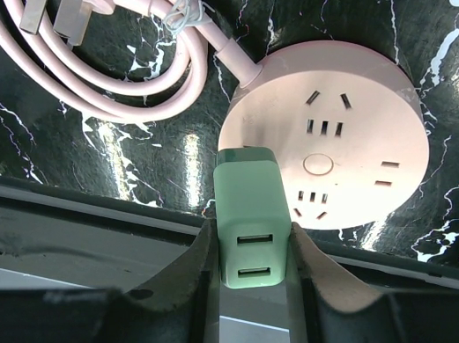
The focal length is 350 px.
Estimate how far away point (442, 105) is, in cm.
16.7
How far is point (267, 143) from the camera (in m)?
0.163
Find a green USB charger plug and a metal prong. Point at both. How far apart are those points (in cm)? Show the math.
Green USB charger plug: at (252, 207), depth ~ 12.0 cm
Metal prong: at (72, 0), depth ~ 12.7 cm
Offset across the image ~ 10.2 cm
Depth offset = 12.7 - 12.0 = 0.7 cm
Total distance = sqrt(offset across the image**2 + depth offset**2) = sqrt(10.2**2 + 0.7**2) = 10.2 cm
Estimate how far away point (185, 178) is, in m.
0.234
